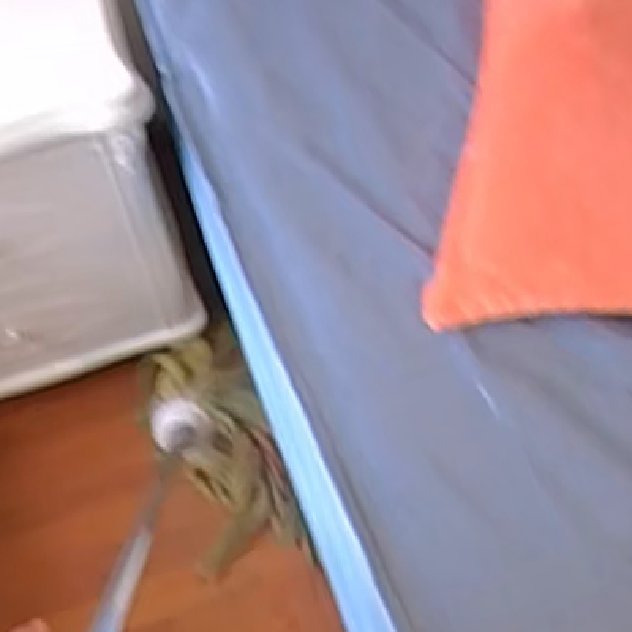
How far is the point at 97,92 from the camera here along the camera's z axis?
41.97 inches

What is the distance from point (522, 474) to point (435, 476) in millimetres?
79

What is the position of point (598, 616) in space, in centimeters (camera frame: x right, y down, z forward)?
(23.8, 25.5, 81.6)

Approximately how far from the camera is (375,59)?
3.470ft

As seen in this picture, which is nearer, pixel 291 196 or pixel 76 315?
pixel 291 196

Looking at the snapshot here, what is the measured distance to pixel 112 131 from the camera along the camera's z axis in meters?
1.084

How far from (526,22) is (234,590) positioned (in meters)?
0.770

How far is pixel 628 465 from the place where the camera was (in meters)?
0.841

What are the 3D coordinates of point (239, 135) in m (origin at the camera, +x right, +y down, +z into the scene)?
(-0.076, -0.181, 1.031)

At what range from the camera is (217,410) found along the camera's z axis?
1373mm

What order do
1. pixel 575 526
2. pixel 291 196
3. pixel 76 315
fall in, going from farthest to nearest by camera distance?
1. pixel 76 315
2. pixel 291 196
3. pixel 575 526

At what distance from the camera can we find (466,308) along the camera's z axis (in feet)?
2.897

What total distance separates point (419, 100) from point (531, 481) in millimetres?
420

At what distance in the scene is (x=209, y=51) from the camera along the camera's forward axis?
3.538 feet

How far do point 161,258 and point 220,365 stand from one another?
0.885 ft

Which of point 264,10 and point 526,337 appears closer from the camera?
point 526,337

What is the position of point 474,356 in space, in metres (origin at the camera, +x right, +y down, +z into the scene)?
(0.143, 0.036, 0.890)

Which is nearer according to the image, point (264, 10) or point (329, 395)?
point (329, 395)

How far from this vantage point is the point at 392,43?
3.508 ft

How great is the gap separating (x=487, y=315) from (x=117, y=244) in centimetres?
52.5

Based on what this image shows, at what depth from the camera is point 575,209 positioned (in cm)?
88.6

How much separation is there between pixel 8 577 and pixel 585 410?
830 mm

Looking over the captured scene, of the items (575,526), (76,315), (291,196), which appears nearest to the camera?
(575,526)
